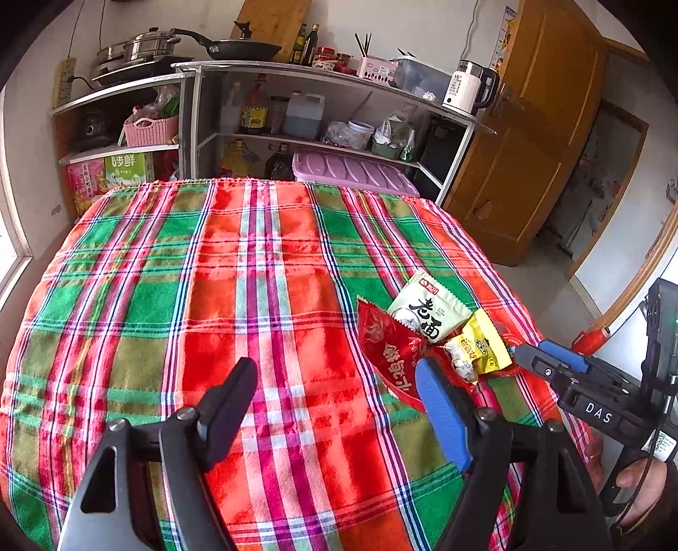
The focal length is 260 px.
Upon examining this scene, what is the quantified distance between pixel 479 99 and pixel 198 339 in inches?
41.83

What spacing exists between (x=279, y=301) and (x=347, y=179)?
33.91 inches

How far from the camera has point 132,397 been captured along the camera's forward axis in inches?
4.58

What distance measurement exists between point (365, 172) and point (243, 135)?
56.9cm

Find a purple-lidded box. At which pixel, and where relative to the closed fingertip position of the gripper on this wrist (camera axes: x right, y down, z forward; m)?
(352,172), offset (0.069, -0.531, 0.873)

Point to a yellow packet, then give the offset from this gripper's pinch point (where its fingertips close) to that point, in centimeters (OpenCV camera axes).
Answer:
(483, 343), offset (11.8, 0.7, 5.0)

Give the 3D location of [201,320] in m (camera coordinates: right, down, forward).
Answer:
(-0.098, 0.021, 0.172)

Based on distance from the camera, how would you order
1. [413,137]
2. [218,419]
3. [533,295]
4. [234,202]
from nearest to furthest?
[218,419] < [234,202] < [413,137] < [533,295]

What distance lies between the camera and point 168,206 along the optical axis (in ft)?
0.85

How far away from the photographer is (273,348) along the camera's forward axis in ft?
0.56

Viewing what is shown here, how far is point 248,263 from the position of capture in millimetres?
222

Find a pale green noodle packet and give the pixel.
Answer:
(428, 310)

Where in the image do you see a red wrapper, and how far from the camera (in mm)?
[390,339], 184 mm

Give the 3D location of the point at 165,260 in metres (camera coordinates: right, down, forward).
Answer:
(-0.156, -0.029, 0.202)

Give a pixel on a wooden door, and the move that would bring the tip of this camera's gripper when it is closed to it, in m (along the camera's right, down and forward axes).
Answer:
(530,148), offset (0.978, -0.752, 0.756)

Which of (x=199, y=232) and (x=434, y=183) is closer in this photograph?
(x=199, y=232)

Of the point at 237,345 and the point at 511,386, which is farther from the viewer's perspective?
the point at 511,386

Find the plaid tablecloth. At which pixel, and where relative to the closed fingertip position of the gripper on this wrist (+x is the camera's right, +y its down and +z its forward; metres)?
(212, 276), offset (-0.104, -0.048, 0.072)

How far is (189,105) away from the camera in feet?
1.94

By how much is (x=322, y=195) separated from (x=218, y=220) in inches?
5.84

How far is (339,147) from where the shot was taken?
102.9cm

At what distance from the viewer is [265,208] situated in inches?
11.33

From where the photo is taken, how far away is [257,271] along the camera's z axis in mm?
218
